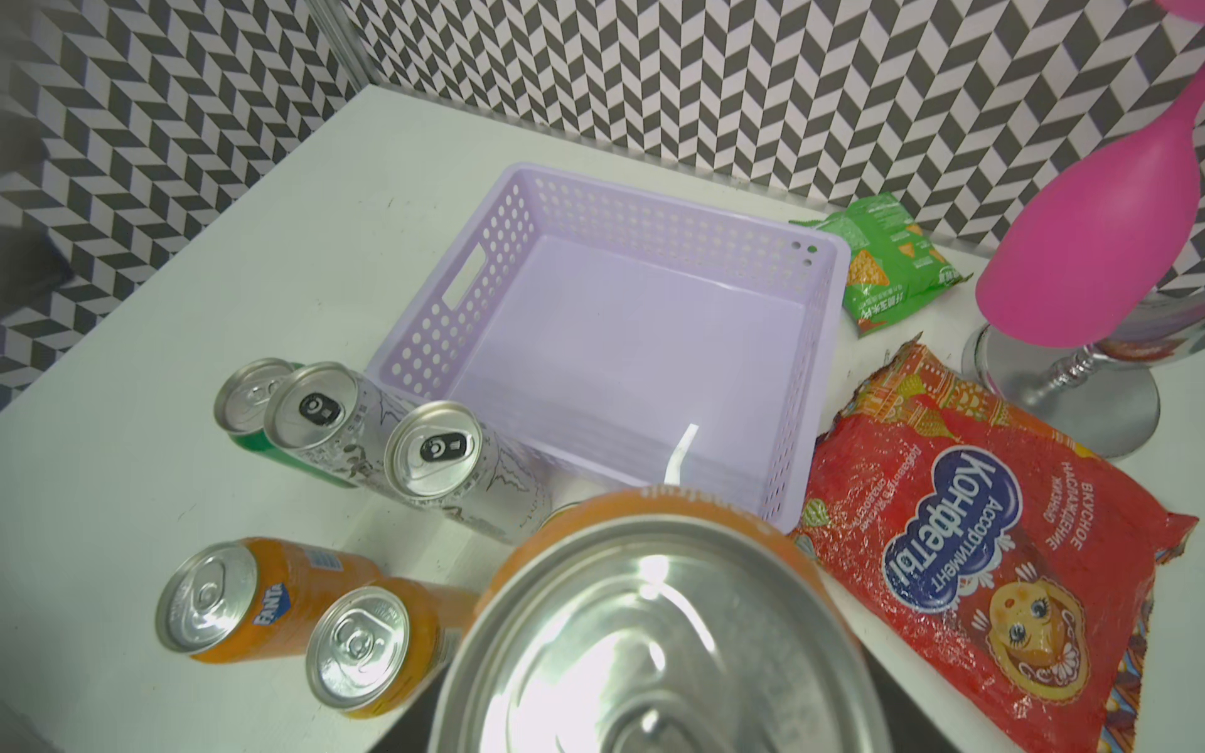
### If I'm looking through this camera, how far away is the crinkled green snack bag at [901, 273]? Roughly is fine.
approx. 42 cm

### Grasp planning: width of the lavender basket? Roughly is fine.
approx. 35 cm

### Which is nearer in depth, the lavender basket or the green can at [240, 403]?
the green can

